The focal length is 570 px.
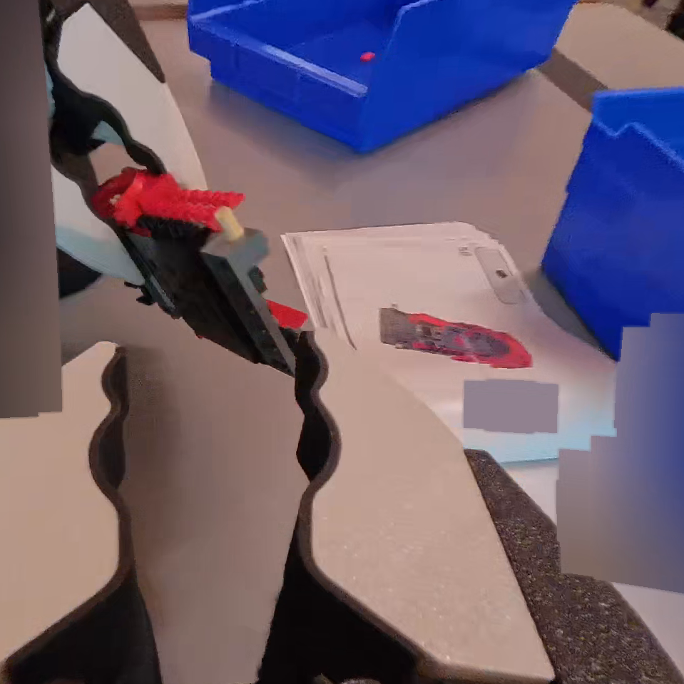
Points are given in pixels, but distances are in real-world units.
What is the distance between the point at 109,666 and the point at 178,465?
7.53 inches

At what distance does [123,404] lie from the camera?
0.112 m

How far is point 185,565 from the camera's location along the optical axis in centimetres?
22.1

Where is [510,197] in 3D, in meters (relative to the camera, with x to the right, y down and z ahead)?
(0.111, -0.102, 0.462)

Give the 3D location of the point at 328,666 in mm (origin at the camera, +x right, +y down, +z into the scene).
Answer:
(-3, 43, 75)

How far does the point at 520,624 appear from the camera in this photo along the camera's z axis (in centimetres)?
7.1

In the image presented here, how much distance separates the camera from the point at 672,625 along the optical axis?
0.249m

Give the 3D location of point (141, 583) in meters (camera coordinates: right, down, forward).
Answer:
(-0.082, 0.097, 0.211)

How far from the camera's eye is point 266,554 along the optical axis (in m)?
0.232

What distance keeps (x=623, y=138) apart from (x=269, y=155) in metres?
0.238

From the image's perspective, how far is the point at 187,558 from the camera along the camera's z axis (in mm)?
222

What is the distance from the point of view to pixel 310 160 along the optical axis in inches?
18.13

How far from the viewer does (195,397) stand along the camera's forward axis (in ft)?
0.921

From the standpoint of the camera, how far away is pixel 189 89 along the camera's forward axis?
20.43 inches

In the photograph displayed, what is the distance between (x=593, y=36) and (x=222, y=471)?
2.221ft
